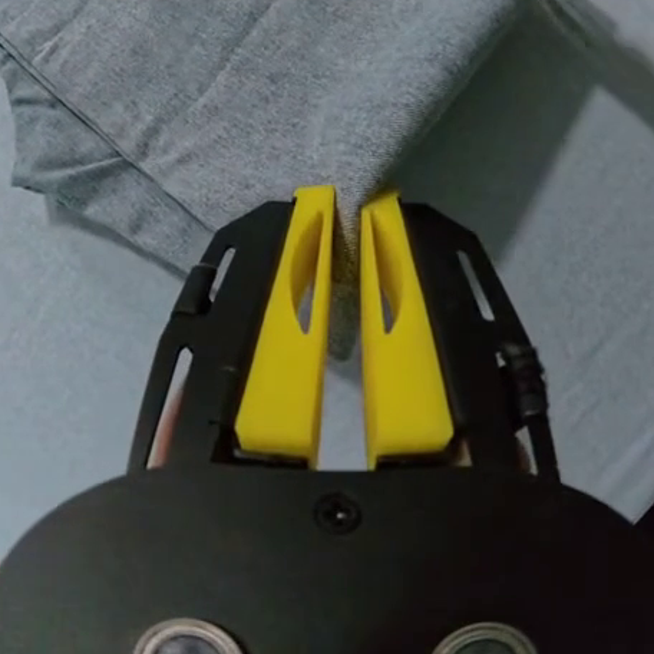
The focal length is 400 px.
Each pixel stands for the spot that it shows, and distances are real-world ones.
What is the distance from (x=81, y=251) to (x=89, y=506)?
0.235m

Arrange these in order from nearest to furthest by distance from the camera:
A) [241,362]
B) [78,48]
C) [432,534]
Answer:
[432,534], [241,362], [78,48]

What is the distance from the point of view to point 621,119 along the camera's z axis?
18.5 cm

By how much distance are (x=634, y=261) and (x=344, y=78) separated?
0.677 ft

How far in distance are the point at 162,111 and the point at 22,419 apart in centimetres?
26.3

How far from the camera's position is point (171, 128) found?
0.203m

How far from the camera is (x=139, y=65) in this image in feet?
0.646

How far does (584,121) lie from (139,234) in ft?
0.891

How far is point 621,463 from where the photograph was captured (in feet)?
0.764

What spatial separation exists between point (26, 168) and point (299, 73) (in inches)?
7.17

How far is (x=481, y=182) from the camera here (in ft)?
0.665

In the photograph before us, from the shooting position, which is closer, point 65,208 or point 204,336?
point 204,336

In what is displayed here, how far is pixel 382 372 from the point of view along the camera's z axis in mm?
79

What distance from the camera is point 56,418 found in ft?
0.886

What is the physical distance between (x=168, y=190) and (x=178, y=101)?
54 millimetres

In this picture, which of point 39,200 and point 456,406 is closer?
point 456,406

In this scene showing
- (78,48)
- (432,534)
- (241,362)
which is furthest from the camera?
(78,48)

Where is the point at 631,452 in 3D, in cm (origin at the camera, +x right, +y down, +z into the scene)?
(20.0, 10.0, 23.1)

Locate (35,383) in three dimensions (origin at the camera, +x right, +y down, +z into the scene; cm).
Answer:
(-21.6, 5.7, 26.7)

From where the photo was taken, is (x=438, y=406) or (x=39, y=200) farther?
(x=39, y=200)

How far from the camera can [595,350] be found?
21.7 centimetres

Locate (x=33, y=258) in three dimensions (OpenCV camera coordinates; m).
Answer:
(-0.210, -0.034, 0.247)

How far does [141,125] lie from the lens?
20.3 cm
